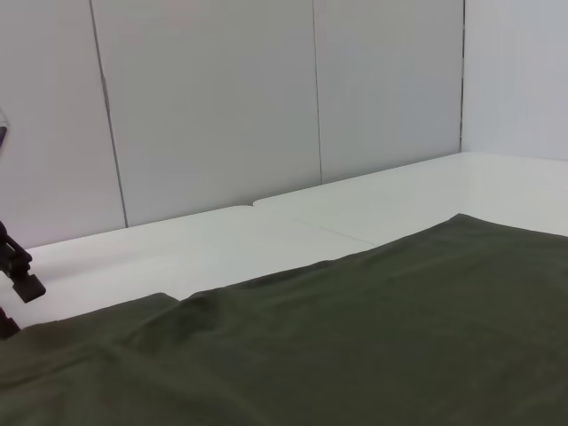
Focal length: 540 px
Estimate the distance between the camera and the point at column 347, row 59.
104.4 cm
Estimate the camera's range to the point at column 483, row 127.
120.8 cm
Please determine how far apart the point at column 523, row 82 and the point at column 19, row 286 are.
99.6 cm
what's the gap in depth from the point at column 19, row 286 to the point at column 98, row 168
26.9 cm
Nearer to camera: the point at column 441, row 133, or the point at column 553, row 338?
The point at column 553, row 338
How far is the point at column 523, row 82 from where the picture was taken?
110.7 cm
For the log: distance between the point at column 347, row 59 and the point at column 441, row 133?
32.1 cm
